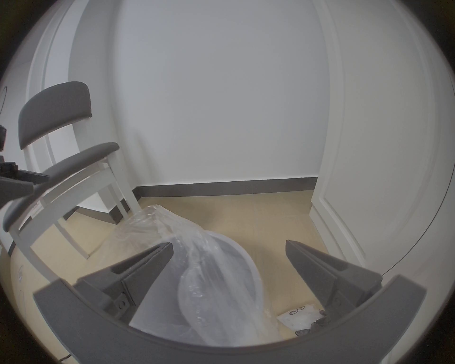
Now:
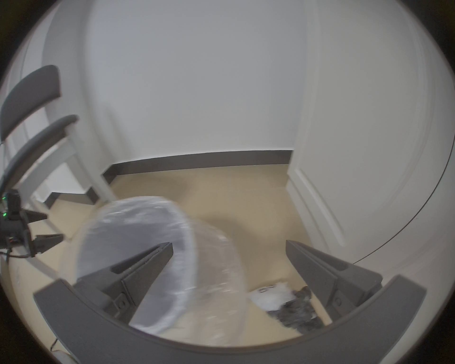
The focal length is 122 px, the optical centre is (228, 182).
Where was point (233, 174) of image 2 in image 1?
[258, 201]
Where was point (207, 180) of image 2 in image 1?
[233, 207]
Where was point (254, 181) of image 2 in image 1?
[278, 208]
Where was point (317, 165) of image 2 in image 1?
[340, 195]
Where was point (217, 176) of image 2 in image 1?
[242, 204]
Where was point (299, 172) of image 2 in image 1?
[323, 200]
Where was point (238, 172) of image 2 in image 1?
[263, 200]
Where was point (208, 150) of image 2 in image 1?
[234, 178]
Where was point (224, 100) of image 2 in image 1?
[250, 133]
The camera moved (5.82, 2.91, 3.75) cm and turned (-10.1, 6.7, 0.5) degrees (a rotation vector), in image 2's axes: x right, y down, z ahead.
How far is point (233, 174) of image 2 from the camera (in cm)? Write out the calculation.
In image 1: (258, 201)
Lens distortion: small
Without the rotation = (258, 201) rotated by (10.1, -6.7, -0.5) degrees = (243, 179)
Disparity in x = 243 - 233 = 10 px
Pixels from centre = 243 - 228 = 15 px
Depth = (focal length * move right - pixels from centre * move ahead) / disparity = (122 * 5.82 - 15 * 3.75) / 10 = (710.04 - 56.25) / 10 = 653.79 / 10 = 65.4 cm
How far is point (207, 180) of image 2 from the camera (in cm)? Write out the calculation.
In image 1: (233, 207)
Lens distortion: small
Without the rotation = (233, 207) rotated by (10.1, -6.7, -0.5) degrees = (219, 185)
Disparity in x = 219 - 207 = 12 px
Pixels from centre = 219 - 228 = -9 px
Depth = (focal length * move right - pixels from centre * move ahead) / disparity = (122 * 5.82 - (-9) * 3.75) / 12 = (710.04 - (-33.75)) / 12 = 743.79 / 12 = 62.0 cm
